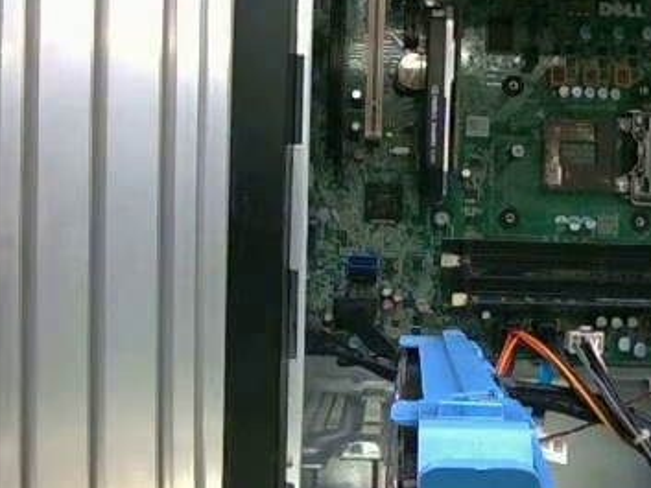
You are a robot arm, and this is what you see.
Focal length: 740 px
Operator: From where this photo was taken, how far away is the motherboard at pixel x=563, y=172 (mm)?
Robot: 400
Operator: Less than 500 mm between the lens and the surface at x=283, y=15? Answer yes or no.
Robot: yes
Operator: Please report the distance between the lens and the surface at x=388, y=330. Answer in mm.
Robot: 407
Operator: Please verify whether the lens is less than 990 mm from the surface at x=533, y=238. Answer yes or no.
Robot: yes
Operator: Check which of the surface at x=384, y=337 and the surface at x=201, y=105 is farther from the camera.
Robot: surface at x=201, y=105
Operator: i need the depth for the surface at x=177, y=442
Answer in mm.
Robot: 436
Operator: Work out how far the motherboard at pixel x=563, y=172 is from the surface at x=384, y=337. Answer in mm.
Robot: 145
